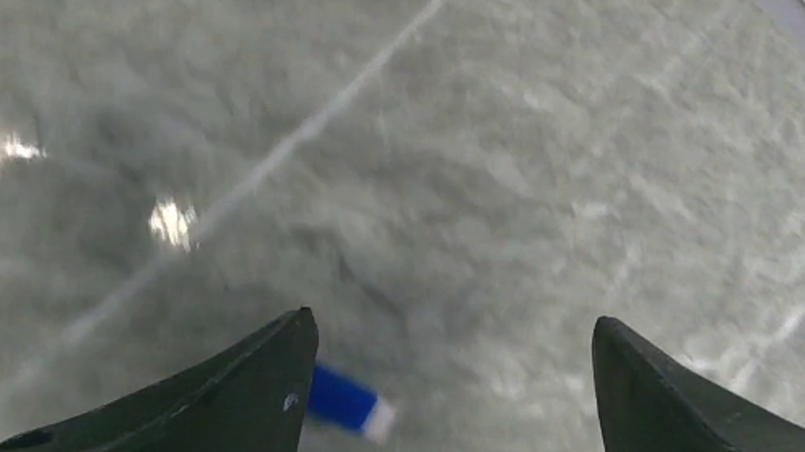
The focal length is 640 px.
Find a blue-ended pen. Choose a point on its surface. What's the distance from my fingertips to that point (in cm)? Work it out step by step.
Where the fingertips would meet: pixel (453, 328), depth ≈ 14.9 cm
Blue-ended pen: pixel (342, 402), depth ≈ 18.6 cm
Ahead = object depth − fingertip depth = 18.6 − 14.9 = 3.7 cm
Right of the fingertips ≈ -3.4 cm
Down from the fingertips ≈ 2.6 cm
Straight-line distance = √(ahead² + right² + down²) = √(3.7² + (-3.4)² + 2.6²) = 5.7 cm
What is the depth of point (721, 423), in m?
0.08
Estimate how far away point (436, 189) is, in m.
0.21
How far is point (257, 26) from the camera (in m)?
0.17
